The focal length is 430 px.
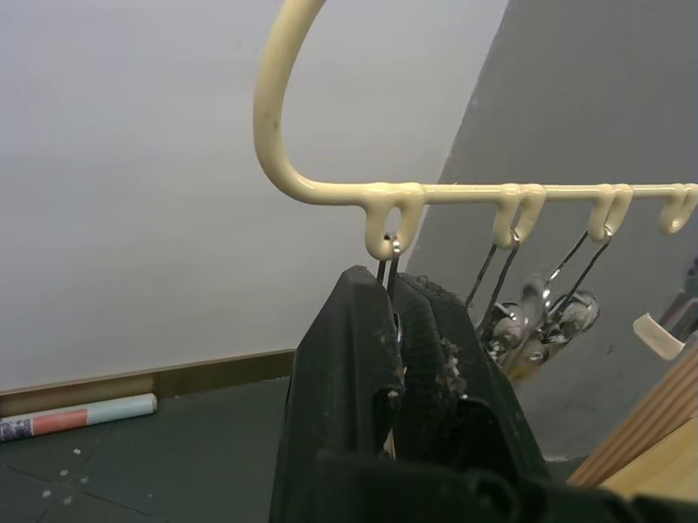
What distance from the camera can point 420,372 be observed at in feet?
0.228

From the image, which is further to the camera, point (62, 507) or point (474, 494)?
point (62, 507)

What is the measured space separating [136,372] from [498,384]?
0.932m

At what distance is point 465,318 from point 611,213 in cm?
10.2

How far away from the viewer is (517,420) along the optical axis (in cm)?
6.3

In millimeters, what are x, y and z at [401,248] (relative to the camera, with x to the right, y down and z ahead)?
(13, -3, 106)

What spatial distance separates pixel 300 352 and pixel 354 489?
0.101ft

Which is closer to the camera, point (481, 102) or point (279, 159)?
point (279, 159)

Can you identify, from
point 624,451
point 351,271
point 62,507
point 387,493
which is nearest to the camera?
point 387,493

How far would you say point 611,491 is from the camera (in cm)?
5.2

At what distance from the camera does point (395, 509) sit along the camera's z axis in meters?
0.046

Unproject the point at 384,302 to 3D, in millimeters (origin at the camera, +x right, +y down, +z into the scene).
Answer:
(6, 7, 75)

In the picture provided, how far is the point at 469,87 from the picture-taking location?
84.1 cm

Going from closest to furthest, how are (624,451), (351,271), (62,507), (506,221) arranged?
(351,271), (506,221), (624,451), (62,507)

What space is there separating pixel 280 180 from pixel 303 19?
0.032 meters

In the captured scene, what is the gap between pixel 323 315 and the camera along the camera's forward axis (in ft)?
0.263

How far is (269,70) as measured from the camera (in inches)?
3.10

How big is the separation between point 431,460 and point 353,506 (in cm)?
2.3

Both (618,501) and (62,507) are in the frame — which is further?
(62,507)

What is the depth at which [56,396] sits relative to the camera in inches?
31.60

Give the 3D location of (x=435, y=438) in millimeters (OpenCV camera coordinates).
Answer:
(13, 27, 65)

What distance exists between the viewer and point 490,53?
81.3 cm
